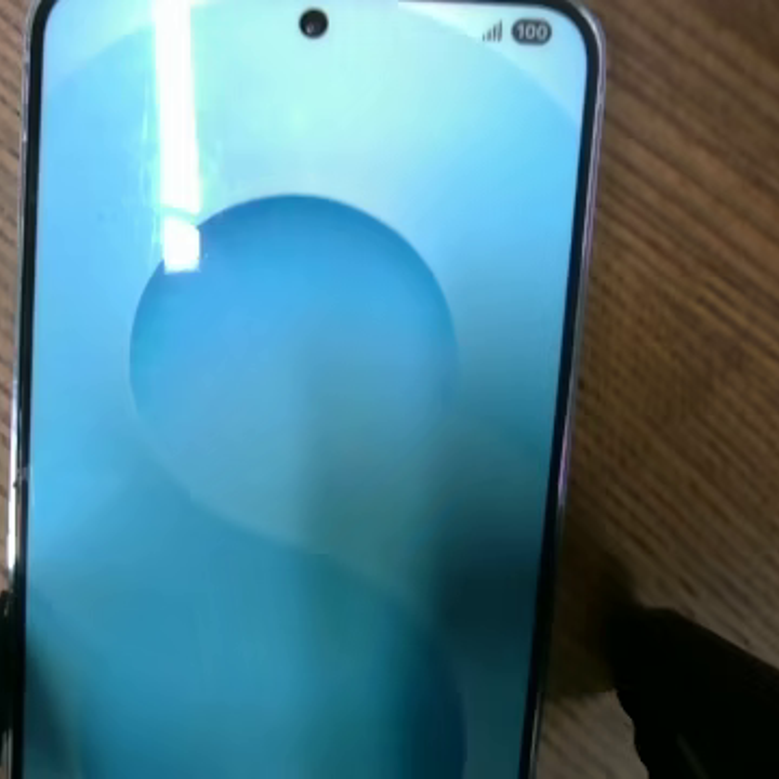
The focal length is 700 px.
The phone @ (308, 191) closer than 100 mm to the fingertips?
Yep
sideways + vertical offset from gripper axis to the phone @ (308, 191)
Left 2 mm, up 56 mm
